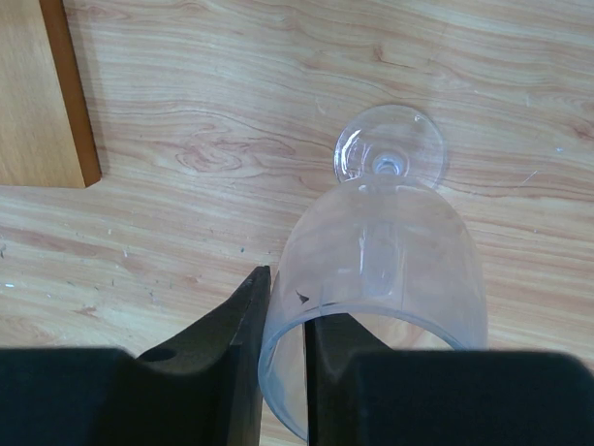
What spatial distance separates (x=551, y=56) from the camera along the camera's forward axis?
21.8 cm

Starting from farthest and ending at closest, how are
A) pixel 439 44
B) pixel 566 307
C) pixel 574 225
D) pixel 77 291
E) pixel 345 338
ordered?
pixel 77 291 > pixel 566 307 > pixel 574 225 > pixel 439 44 > pixel 345 338

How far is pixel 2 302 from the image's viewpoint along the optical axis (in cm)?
37.9

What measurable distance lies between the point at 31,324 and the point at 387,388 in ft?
1.44

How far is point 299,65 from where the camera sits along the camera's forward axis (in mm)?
245

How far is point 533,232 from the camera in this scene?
10.22 inches

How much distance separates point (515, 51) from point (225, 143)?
0.18m

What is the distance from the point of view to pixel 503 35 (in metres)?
0.22

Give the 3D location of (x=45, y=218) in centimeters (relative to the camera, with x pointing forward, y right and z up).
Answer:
(32.9, -19.8, 0.3)

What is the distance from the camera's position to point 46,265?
0.35 metres

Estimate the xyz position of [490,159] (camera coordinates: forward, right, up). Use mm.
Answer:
(246, 116, 38)

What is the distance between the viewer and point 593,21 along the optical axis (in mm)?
209

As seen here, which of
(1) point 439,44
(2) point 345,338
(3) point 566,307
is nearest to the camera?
(2) point 345,338

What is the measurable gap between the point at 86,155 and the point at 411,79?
0.713ft

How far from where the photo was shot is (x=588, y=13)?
0.681 feet

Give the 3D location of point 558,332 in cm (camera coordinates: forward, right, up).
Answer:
(28.5, 18.2, -7.6)

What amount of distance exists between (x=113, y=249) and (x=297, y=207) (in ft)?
0.51

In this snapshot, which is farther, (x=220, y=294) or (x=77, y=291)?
(x=77, y=291)

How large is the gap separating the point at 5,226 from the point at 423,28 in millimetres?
345

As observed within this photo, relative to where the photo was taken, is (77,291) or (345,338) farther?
(77,291)

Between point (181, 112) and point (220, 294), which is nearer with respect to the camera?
point (181, 112)

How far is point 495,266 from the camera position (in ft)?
0.90
